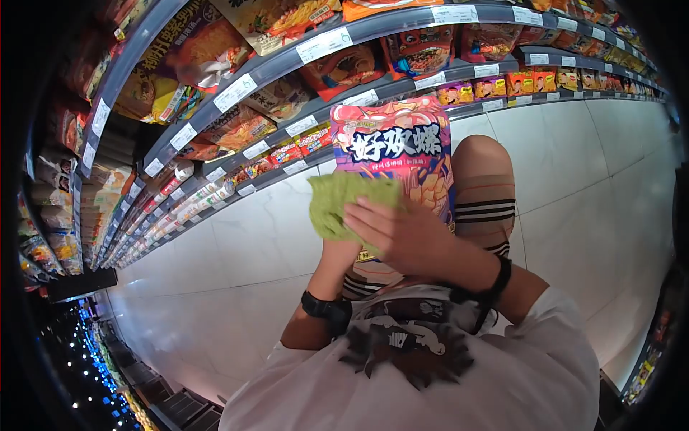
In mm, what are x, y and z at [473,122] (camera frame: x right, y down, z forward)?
(505, -411, 780)

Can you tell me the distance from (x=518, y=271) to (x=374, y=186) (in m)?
0.258

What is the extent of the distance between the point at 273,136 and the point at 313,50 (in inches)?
14.79

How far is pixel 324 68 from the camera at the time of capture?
17.16 inches

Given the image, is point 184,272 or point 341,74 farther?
point 184,272

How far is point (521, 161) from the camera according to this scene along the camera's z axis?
73.6 cm

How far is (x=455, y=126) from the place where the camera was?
80.5cm

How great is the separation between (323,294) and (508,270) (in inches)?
11.68

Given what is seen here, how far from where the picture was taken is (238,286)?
1.145 m

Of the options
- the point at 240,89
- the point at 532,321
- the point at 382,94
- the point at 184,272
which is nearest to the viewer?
the point at 532,321

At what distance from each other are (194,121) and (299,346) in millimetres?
519

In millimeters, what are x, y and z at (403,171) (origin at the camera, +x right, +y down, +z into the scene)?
(68, -66, 299)

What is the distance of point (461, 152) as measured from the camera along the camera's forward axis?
0.386 m

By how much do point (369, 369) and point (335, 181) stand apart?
253 mm

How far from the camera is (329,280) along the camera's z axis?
341mm

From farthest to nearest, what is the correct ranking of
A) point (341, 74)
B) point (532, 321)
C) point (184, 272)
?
point (184, 272)
point (341, 74)
point (532, 321)

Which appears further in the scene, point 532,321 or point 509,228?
point 509,228

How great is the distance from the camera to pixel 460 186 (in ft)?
1.241

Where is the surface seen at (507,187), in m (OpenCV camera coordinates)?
(0.308, -0.063, 0.363)

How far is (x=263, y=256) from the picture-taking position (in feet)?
3.464

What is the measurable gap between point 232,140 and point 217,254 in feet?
3.011

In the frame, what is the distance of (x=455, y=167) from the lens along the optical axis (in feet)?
1.275
